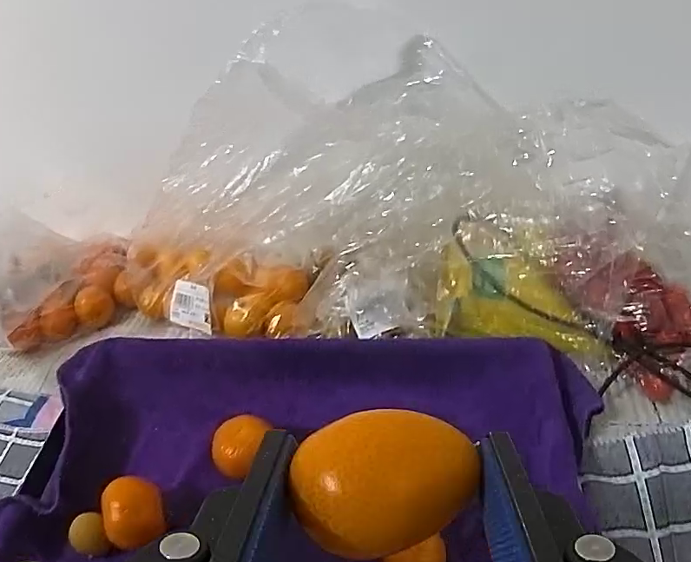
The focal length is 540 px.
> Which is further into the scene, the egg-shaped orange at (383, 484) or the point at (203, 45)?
My answer is the point at (203, 45).
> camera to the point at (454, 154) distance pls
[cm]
Roughly 34.1 cm.
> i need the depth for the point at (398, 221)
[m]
It's roughly 0.389 m from the lens.
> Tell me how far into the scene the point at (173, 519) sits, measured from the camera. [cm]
I'd estimate 29.1 cm.
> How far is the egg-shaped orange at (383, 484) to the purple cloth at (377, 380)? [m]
Best guess: 0.258 m.
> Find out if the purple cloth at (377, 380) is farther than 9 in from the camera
yep
